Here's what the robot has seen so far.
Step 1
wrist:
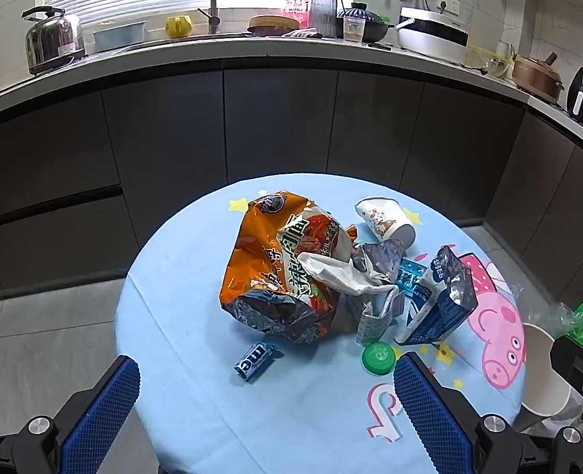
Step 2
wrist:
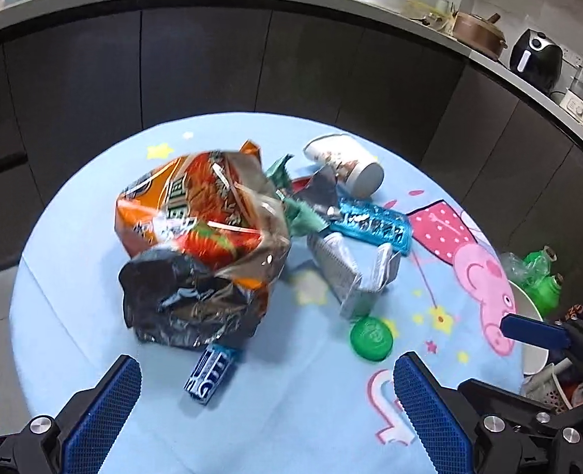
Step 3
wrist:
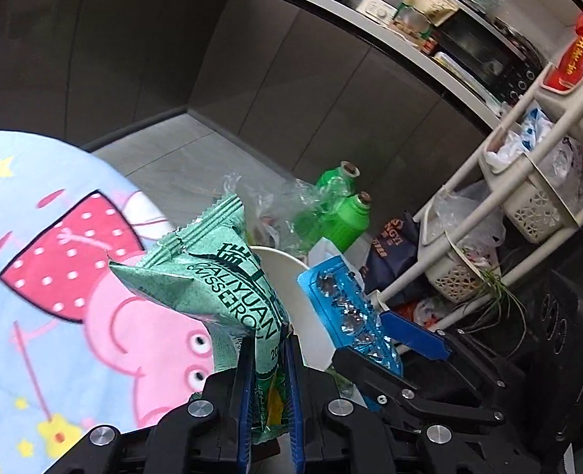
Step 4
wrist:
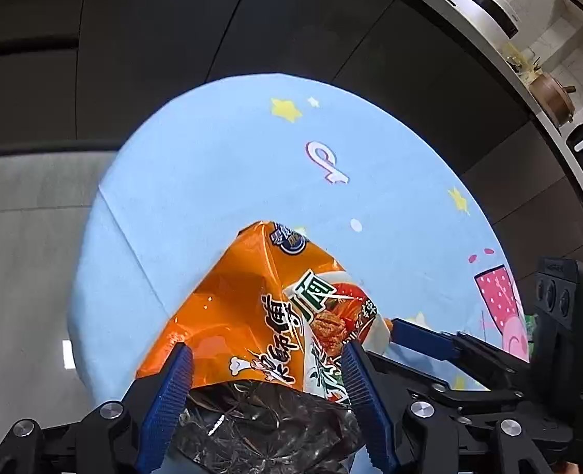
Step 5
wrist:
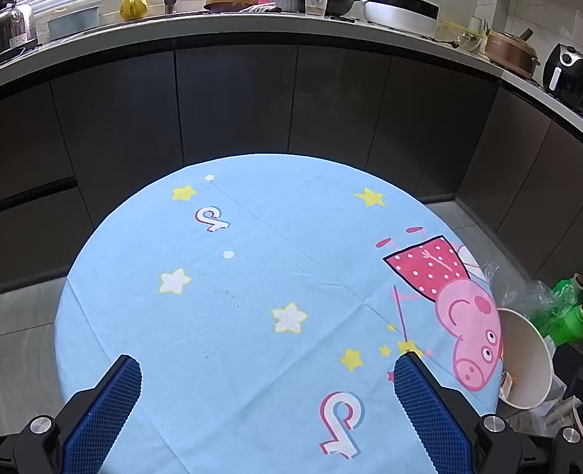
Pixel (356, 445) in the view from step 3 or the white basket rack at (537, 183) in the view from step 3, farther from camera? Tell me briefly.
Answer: Farther: the white basket rack at (537, 183) in the view from step 3
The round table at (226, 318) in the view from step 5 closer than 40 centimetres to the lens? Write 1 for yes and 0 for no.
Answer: 1
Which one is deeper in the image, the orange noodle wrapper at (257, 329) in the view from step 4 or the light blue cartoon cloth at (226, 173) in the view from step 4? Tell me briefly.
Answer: The light blue cartoon cloth is farther.
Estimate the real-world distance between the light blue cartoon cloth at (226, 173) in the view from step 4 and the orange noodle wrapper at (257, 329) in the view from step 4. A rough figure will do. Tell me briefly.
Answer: About 14 centimetres apart.
